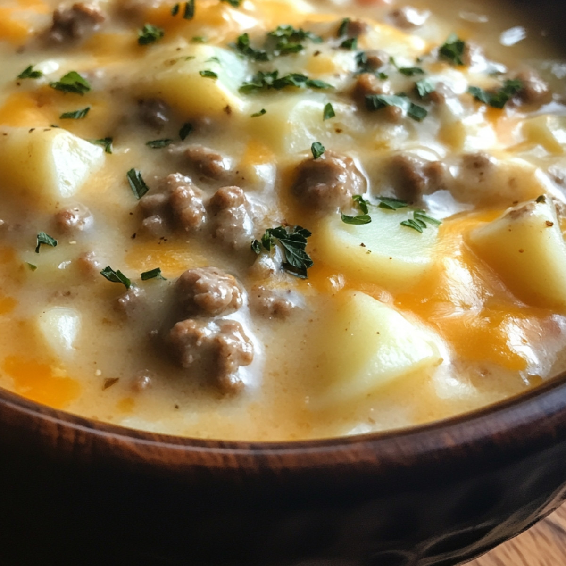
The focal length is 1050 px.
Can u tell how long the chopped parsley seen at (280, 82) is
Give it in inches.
approx. 0.8 in
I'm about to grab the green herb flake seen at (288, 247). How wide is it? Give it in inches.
approx. 0.4 in
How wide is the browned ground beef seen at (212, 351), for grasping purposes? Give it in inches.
approx. 0.6 in
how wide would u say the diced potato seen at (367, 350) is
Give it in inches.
approx. 0.9 in
